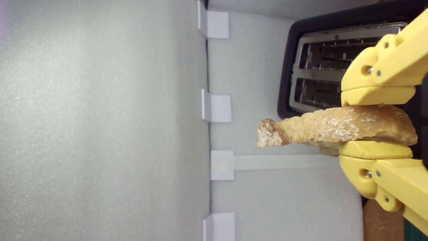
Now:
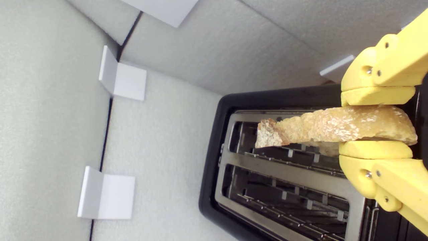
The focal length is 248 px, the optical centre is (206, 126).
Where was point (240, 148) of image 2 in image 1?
[309, 65]
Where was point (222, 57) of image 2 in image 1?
out of view
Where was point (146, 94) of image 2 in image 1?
[230, 33]
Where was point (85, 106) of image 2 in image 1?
[194, 50]
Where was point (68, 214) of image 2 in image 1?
[197, 118]
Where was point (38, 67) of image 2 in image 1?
[168, 29]
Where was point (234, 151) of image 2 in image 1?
[303, 67]
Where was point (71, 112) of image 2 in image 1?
[188, 56]
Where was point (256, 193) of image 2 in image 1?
[323, 99]
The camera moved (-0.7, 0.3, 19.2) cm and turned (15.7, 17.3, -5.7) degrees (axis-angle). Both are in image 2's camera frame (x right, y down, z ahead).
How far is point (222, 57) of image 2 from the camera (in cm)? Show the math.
Same point in image 1: out of view, so can't triangulate
Depth by eye ≈ 50.9 cm
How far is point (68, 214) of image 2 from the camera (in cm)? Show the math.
Same point in image 1: (197, 118)
Lens distortion: small
Without the rotation = (197, 118) rotated by (-15.7, -17.3, 5.7) degrees = (114, 184)
Disparity in x = 114 - 68 = 46 px
Pixels from centre = 114 - 206 = -92 px
Depth = (focal length × move right - pixels from centre × move ahead) / disparity = (248 × (-0.7) - (-92) × 19.2) / 46 = (-173.6 - (-1766.4)) / 46 = 1592.8 / 46 = 34.6 cm
